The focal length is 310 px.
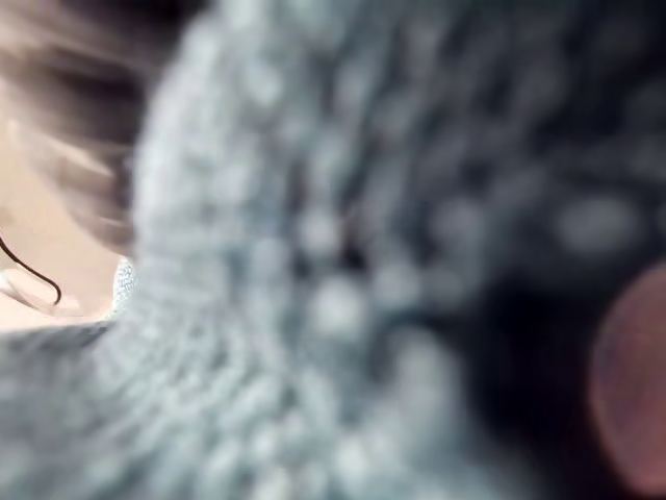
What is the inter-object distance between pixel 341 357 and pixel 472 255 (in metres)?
0.03

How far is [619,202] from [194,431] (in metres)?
0.07

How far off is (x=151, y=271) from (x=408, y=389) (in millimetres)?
79

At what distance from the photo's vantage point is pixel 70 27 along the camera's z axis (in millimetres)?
103

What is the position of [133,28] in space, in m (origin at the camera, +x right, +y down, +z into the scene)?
(-0.061, -0.074, 0.099)

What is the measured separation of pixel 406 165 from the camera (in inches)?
2.21

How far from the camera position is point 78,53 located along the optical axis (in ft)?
0.37

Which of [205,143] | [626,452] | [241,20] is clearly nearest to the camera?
[626,452]

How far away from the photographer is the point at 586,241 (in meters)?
0.04

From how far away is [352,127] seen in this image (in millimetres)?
52

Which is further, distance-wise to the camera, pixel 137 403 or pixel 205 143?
pixel 205 143

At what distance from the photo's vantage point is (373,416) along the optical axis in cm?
4.9

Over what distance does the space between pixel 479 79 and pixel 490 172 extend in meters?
0.01

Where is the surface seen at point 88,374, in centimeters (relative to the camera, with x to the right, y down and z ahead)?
(-5.9, 2.8, 7.8)

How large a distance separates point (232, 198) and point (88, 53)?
0.325 feet

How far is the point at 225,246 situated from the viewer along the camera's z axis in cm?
6.9

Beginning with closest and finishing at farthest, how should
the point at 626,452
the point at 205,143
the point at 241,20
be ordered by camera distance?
1. the point at 626,452
2. the point at 241,20
3. the point at 205,143

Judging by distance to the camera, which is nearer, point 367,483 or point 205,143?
point 367,483

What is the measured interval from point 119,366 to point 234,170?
0.184 feet

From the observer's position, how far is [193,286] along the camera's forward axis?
0.09 m

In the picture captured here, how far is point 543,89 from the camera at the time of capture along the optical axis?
4.8 centimetres

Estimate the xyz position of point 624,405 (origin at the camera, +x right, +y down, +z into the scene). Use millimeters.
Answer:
(37, 18, 38)

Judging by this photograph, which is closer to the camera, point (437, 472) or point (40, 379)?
point (437, 472)
